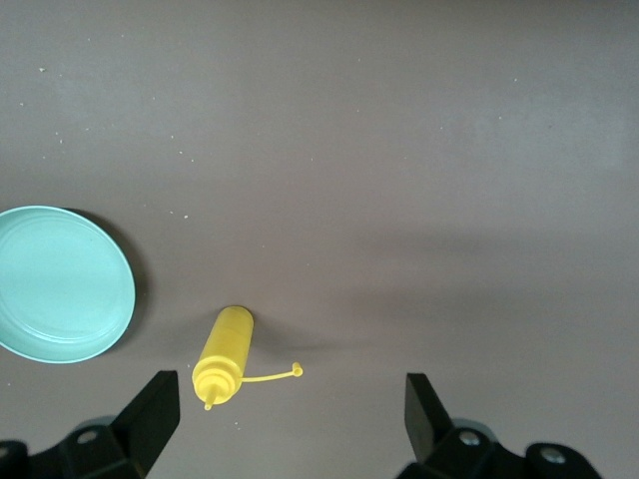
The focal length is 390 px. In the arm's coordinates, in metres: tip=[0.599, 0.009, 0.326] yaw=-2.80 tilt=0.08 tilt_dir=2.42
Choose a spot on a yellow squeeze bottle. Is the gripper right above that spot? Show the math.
Yellow squeeze bottle: at (218, 371)
Where the gripper would land: (300, 241)
Offset right in the picture ≈ -0.079 m
Offset up in the picture ≈ -0.097 m
Picture right, in the arm's axes = (cos(yaw), sin(yaw)) = (cos(-2.80), sin(-2.80)) = (-0.942, -0.335)
Picture up, in the arm's axes = (-sin(yaw), cos(yaw)) = (0.335, -0.942)
Move = offset right · picture right + offset up · picture up = -0.079 · (-0.942, -0.335) + (-0.097) · (0.335, -0.942) = (0.042, 0.118) m
Goal = tip + move = (0.599, 0.009) + (0.042, 0.118) = (0.641, 0.127) m
Distance to move = √(0.042² + 0.118²) = 0.125 m
Lined up (within 0.02 m)? 0.125 ≥ 0.02, so no
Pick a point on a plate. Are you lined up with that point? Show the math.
Plate: at (67, 286)
Where the gripper would land: (300, 241)
Offset right in the picture ≈ -0.295 m
Offset up in the picture ≈ -0.052 m
Picture right, in the arm's axes = (cos(yaw), sin(yaw)) = (cos(-2.80), sin(-2.80)) = (-0.942, -0.335)
Picture up, in the arm's axes = (-sin(yaw), cos(yaw)) = (0.335, -0.942)
Move = offset right · picture right + offset up · picture up = -0.295 · (-0.942, -0.335) + (-0.052) · (0.335, -0.942) = (0.260, 0.148) m
Goal = tip + move = (0.599, 0.009) + (0.260, 0.148) = (0.859, 0.157) m
Distance to move = √(0.260² + 0.148²) = 0.299 m
Lined up (within 0.02 m)? 0.299 ≥ 0.02, so no
